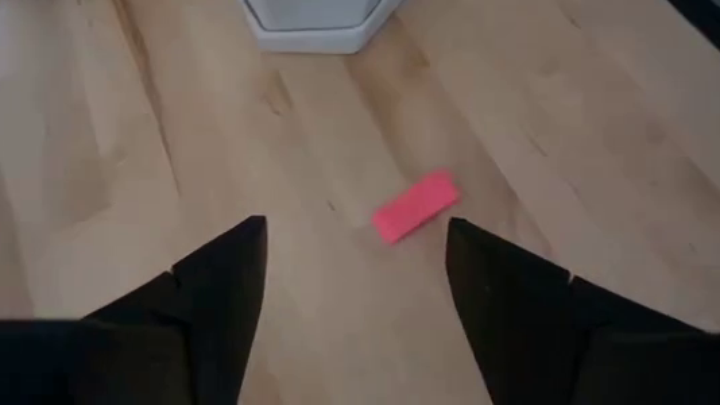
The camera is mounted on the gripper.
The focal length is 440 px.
Quick check: width of the eraser? [inches] 0.9
real length of the eraser? [inches] 2.1
depth from camera for the eraser
[inches] 10.0
